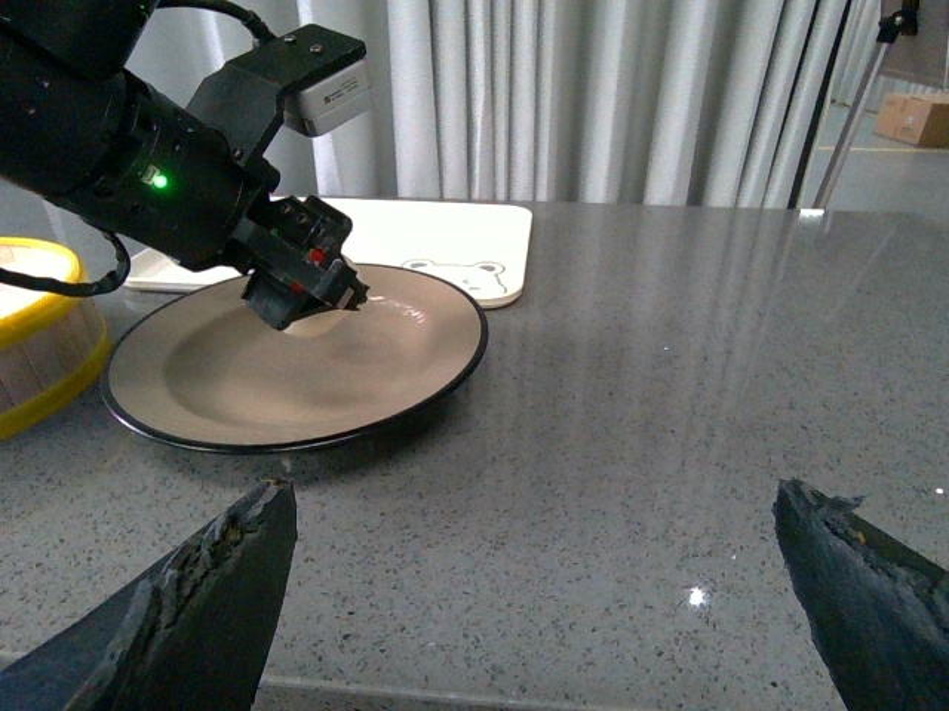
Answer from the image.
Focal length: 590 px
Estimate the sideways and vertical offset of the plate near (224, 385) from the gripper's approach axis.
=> Left: 6.4 inches, down: 4.9 inches.
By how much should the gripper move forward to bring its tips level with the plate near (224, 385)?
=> 9.0 inches.
